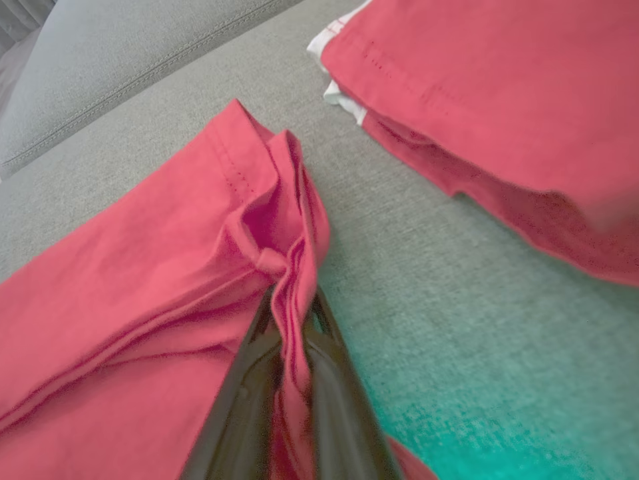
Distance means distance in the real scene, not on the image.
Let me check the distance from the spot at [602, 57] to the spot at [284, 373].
~10.6 centimeters
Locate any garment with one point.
[129, 287]
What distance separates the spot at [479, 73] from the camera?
Roughly 10.3 centimeters from the viewpoint.
